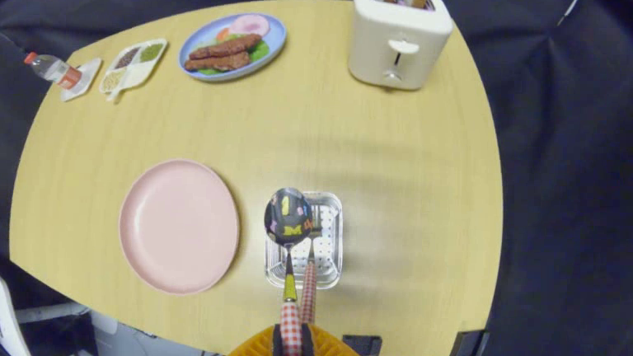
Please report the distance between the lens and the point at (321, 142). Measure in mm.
385 millimeters.
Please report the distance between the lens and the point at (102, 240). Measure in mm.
340 millimeters.
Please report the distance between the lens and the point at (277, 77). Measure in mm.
419 millimeters.
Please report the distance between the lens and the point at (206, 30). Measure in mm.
427 millimeters.
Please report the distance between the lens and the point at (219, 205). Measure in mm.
353 millimeters.
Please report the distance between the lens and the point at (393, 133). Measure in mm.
389 millimeters.
